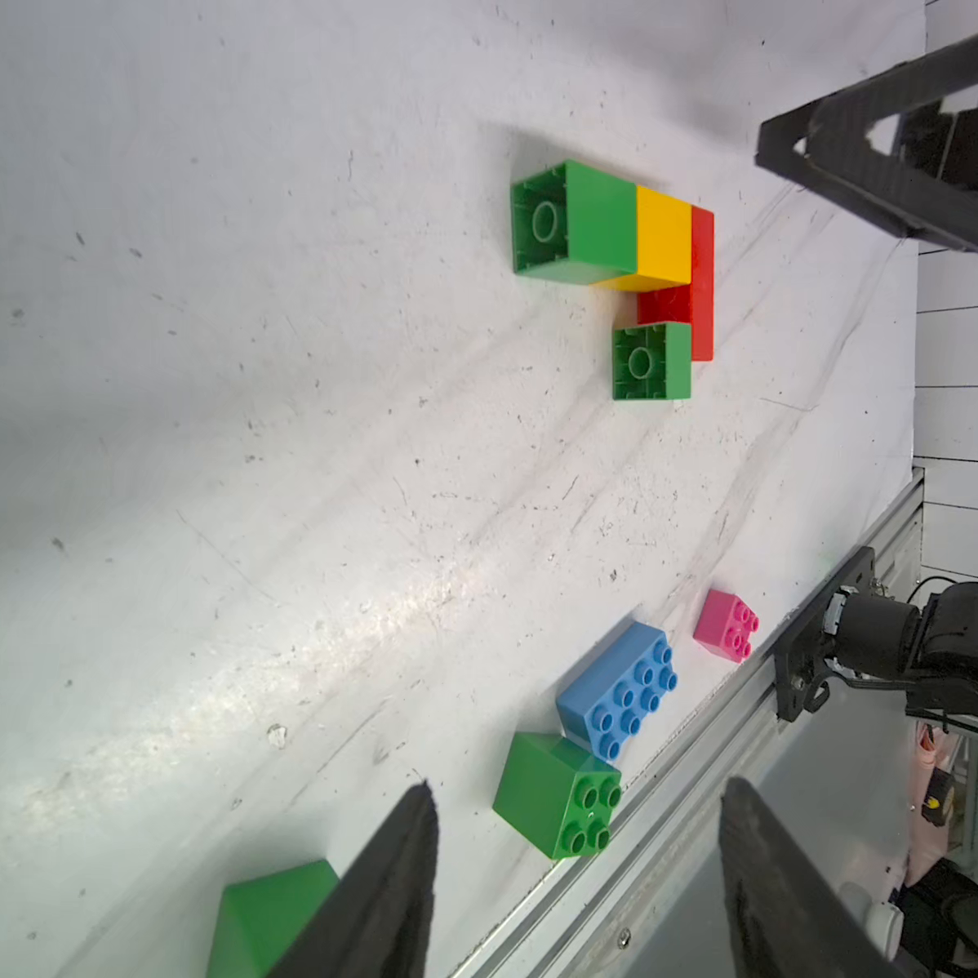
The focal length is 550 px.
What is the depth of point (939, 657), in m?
0.405
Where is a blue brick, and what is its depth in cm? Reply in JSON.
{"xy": [620, 688], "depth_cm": 26.2}
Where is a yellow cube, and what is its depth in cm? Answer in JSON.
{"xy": [663, 212], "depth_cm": 22.7}
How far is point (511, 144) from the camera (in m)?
0.210
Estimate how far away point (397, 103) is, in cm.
17.7
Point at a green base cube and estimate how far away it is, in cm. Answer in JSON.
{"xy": [652, 352], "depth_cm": 24.8}
